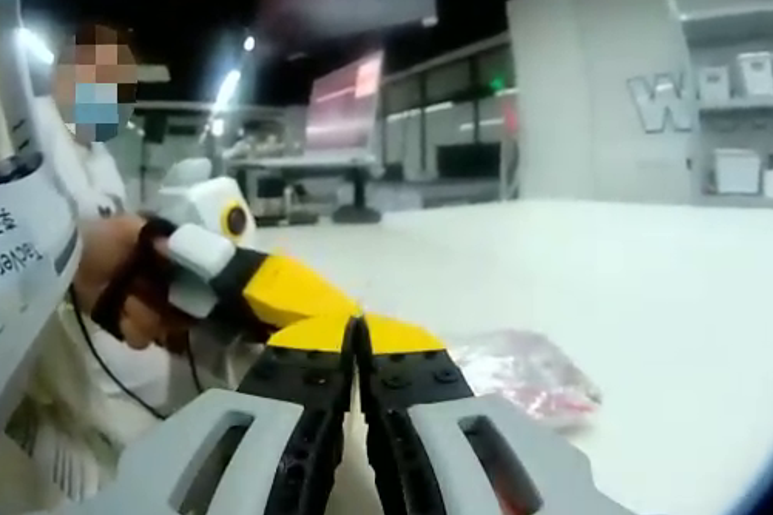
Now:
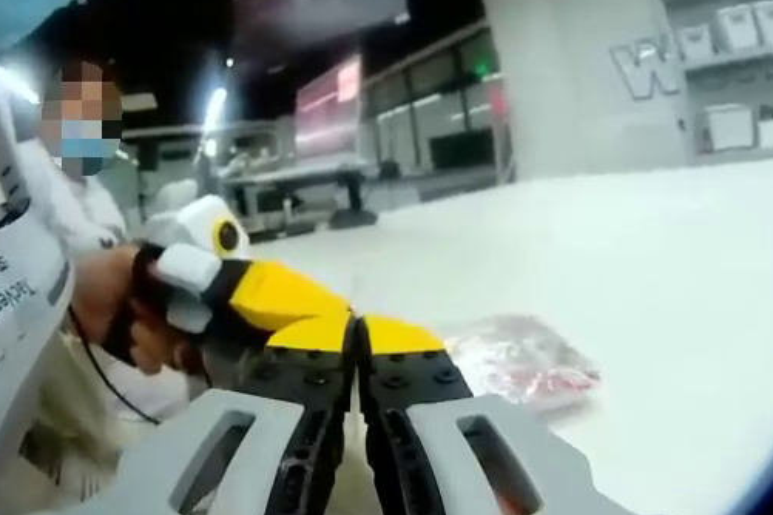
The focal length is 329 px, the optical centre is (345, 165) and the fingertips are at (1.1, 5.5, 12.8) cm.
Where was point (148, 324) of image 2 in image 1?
[144, 299]
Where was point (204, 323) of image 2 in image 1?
[208, 308]
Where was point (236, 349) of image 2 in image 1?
[229, 333]
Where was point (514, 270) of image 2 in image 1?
[519, 286]
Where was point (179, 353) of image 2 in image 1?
[166, 329]
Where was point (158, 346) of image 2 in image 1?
[150, 322]
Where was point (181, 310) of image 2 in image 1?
[184, 291]
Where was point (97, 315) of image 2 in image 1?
[94, 284]
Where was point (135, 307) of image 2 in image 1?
[136, 282]
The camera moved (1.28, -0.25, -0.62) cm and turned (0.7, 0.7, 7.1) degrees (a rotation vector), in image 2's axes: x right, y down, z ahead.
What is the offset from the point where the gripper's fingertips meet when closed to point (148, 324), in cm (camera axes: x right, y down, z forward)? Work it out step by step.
Match in image 1: (144, 299)
Lens distortion: too large to triangulate
Estimated depth ≈ 15.0 cm
Right of the camera ≈ -11.5 cm
Down from the camera ≈ 9.3 cm
Offset = (right, down, depth) - fingertips = (-11.5, 9.3, 15.0) - (1.1, 5.5, 12.8) = (-12.6, 3.8, 2.2) cm
Is that point where the fingertips would close? no
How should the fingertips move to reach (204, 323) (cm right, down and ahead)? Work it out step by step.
Match in image 1: (208, 308)
Lens distortion: too large to triangulate
Estimated depth ≈ 13.5 cm
Right of the camera ≈ -6.8 cm
Down from the camera ≈ 7.6 cm
Offset = (right, down, depth) - fingertips = (-6.8, 7.6, 13.5) - (1.1, 5.5, 12.8) = (-7.9, 2.1, 0.7) cm
Is that point where the fingertips would close? no
